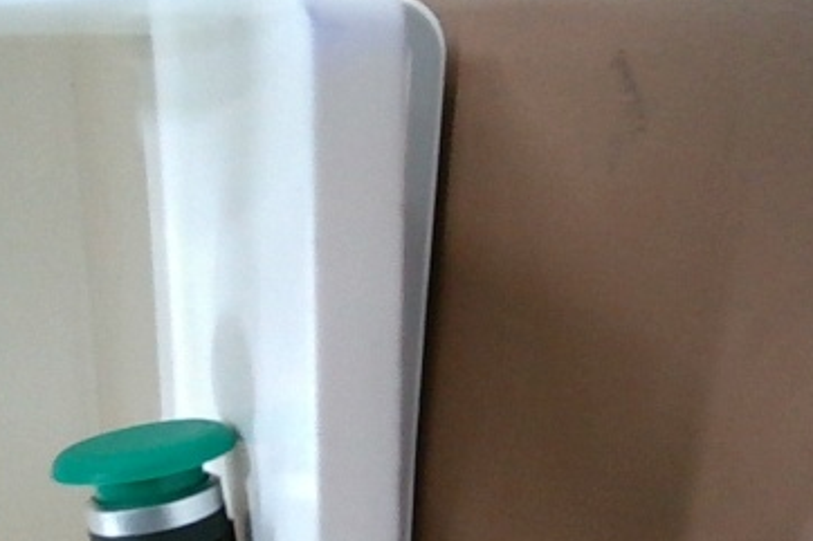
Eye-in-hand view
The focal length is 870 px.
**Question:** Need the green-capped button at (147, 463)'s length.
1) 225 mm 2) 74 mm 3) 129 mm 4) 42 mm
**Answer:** 4) 42 mm

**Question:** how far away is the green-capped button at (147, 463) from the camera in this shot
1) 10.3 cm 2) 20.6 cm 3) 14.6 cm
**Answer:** 2) 20.6 cm

